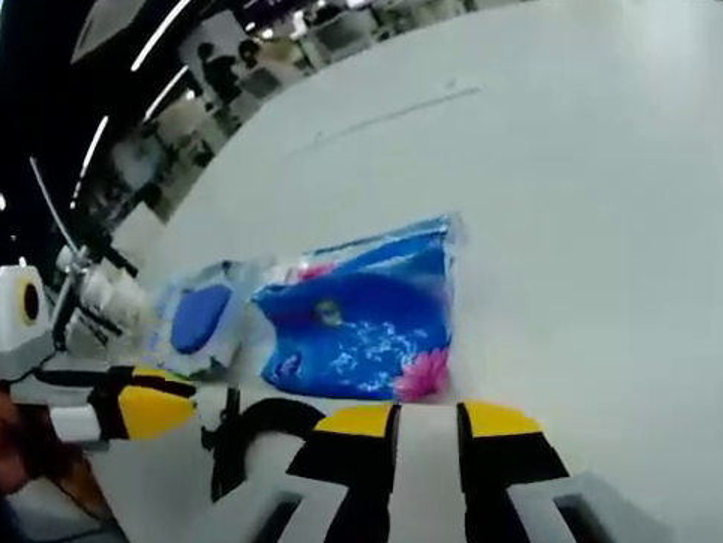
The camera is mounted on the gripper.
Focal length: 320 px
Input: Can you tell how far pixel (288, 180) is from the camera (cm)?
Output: Approximately 38.2 cm.
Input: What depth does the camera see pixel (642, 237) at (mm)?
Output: That's 118 mm.
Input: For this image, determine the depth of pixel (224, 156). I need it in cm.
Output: Somewhere near 75.7 cm.
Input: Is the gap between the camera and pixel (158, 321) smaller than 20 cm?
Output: nope
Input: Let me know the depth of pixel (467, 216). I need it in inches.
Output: That's 7.6 in.
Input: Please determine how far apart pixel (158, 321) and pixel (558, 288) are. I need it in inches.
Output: I get 16.0 in.
